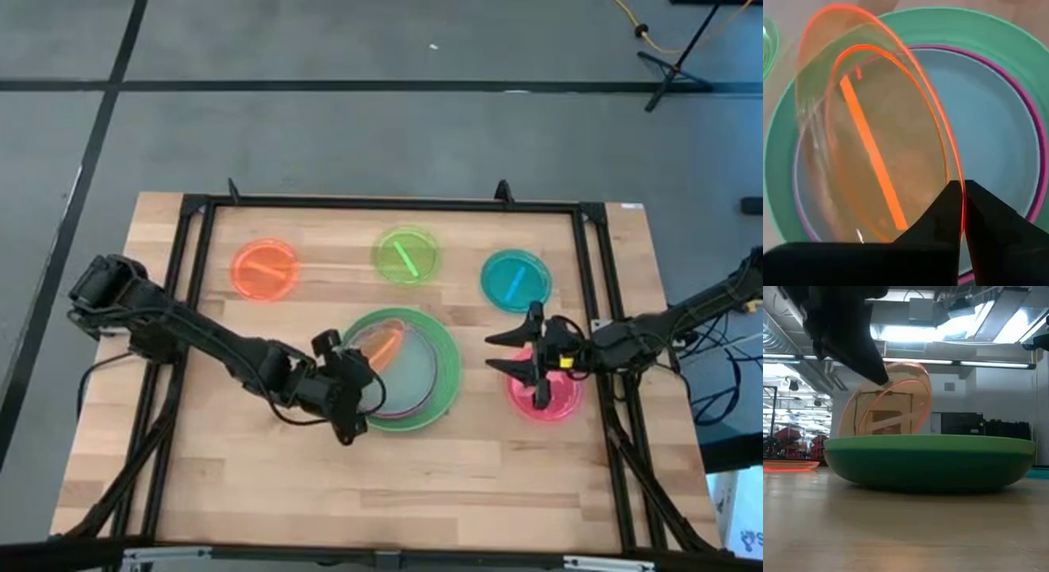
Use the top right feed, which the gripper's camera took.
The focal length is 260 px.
**Question:** please estimate depth for the pale blue-grey plate at <988, 119>
**Answer:** 20.4 centimeters

**Question:** What's the distance to the magenta plate at <1042, 136> from the camera position?
**Answer:** 18.3 centimeters

**Question:** Is the distance from the camera to pixel <953, 20> smaller than the distance from the camera to pixel <1006, 176>?
**Answer:** no

**Question:** need distance the pale blue-grey plate at <988, 119> to the magenta plate at <1042, 136>
**Answer:** 4.3 centimeters

**Question:** What's the z-distance of pixel <814, 214> from the camera?
**Answer:** 18.9 centimeters

**Question:** What's the depth to pixel <1015, 43>?
**Answer:** 22.0 centimeters

**Question:** Report the point-to-point distance between pixel <814, 214> and pixel <1001, 16>.
**Answer:** 29.2 centimeters

